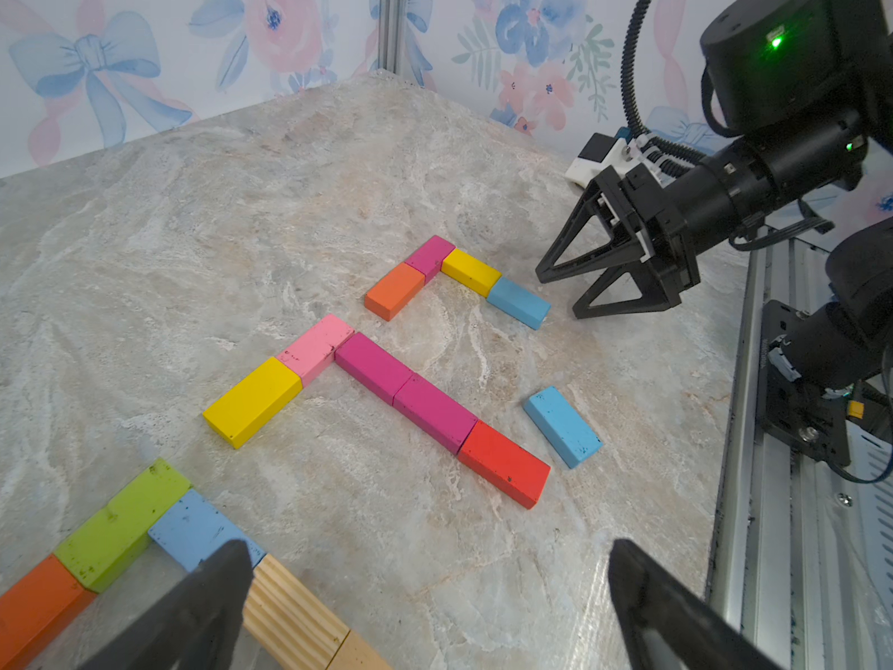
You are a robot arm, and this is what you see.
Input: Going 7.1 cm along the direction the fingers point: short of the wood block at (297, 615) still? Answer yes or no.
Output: no
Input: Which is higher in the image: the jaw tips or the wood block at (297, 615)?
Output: the jaw tips
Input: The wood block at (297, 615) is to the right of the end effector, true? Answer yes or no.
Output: no
